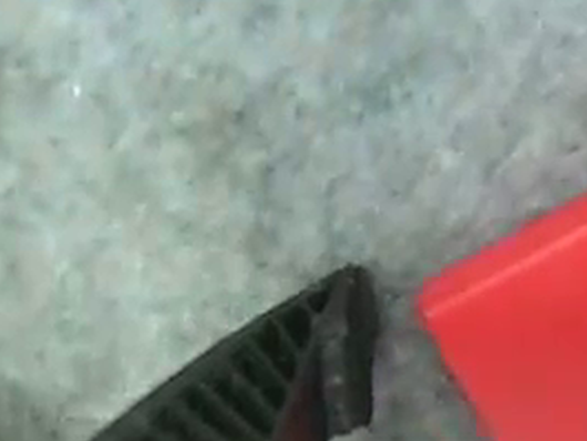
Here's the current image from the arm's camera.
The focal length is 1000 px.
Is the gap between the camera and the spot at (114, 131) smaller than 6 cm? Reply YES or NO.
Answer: NO.
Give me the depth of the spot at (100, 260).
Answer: 12.5 cm.
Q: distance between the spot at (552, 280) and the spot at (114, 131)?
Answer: 5.3 cm.
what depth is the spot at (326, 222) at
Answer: 12.3 cm.
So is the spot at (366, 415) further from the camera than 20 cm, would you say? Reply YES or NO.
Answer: NO.
